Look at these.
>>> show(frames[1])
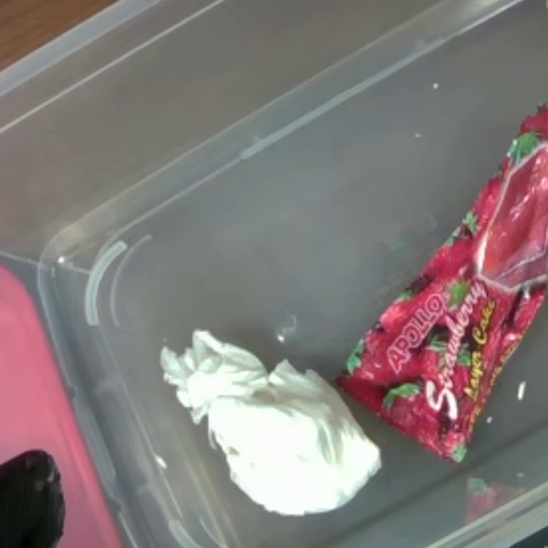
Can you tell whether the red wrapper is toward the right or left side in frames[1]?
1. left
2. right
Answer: 2
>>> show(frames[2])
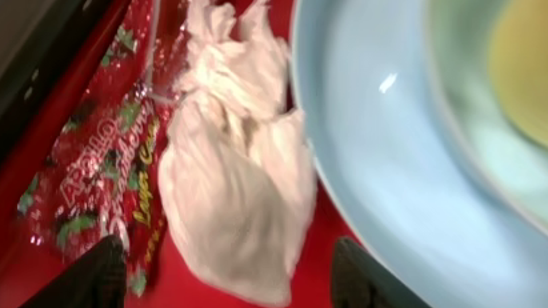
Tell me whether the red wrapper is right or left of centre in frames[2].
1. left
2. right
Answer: 1
